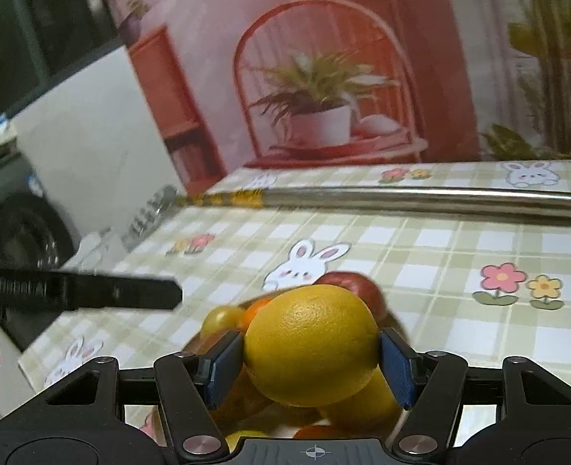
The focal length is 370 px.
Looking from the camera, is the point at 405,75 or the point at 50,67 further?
the point at 50,67

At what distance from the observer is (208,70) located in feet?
2.758

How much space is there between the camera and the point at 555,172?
37.9cm

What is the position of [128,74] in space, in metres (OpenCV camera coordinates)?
(-0.643, -0.644, 1.309)

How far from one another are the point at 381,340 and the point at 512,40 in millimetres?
648

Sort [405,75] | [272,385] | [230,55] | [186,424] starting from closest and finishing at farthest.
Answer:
[186,424]
[272,385]
[405,75]
[230,55]

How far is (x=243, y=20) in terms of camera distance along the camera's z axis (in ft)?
2.374

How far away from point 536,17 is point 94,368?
2.384ft

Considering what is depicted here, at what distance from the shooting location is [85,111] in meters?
1.349

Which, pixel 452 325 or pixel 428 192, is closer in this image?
pixel 452 325

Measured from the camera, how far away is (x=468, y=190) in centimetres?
35.7

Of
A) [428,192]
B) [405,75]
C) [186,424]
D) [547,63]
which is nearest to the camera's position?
[186,424]

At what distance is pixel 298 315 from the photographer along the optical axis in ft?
0.386

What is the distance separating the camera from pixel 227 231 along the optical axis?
21.33 inches

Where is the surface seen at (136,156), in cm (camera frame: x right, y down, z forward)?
(-63.4, -32.7, 145.9)

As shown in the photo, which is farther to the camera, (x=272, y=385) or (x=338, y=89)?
(x=338, y=89)

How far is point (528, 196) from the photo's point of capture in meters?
0.312

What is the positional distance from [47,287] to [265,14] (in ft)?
2.434

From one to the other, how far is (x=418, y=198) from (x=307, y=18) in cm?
48.9

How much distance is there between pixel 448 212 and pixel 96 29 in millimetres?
1793

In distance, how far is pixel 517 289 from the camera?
10.12 inches

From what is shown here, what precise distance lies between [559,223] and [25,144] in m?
1.841

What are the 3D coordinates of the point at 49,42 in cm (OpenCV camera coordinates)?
(-119.0, -95.4, 138.7)
